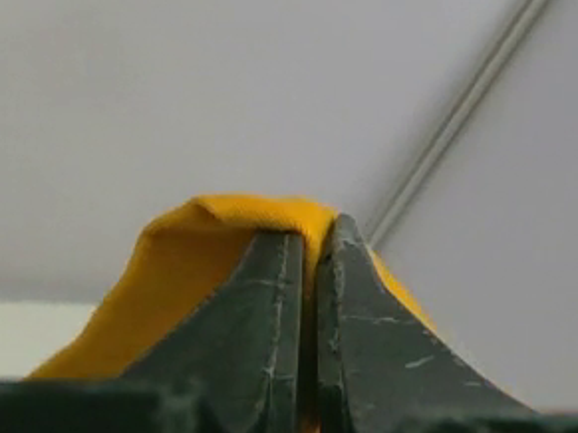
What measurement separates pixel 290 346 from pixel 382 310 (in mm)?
15

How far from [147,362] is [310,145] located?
1.03m

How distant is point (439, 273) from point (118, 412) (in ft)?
3.97

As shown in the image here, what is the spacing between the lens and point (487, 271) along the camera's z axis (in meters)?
1.16

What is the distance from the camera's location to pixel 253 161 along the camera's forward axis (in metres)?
1.07

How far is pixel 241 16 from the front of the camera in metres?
0.91

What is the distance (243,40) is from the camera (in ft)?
3.08

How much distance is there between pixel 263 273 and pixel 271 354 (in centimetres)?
2.5

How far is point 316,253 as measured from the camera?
0.12 metres

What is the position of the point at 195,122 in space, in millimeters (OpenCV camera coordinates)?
(-107, -109, 983)

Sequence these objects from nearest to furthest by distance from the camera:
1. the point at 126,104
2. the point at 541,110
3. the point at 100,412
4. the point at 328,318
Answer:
1. the point at 100,412
2. the point at 328,318
3. the point at 126,104
4. the point at 541,110

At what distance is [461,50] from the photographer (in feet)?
3.69

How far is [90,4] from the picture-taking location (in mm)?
821

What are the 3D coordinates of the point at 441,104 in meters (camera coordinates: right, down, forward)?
(0.212, -0.156, 1.177)

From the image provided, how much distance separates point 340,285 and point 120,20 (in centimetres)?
78.8

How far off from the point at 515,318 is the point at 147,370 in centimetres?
109.2

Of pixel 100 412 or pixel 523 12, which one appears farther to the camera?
pixel 523 12

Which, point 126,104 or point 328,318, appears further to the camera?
point 126,104

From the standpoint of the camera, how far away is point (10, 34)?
0.81m

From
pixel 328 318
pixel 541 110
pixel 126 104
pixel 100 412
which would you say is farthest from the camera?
pixel 541 110

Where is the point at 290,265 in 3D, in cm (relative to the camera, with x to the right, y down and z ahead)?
(0.0, 0.6, 11.7)

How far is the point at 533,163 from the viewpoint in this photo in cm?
111.9
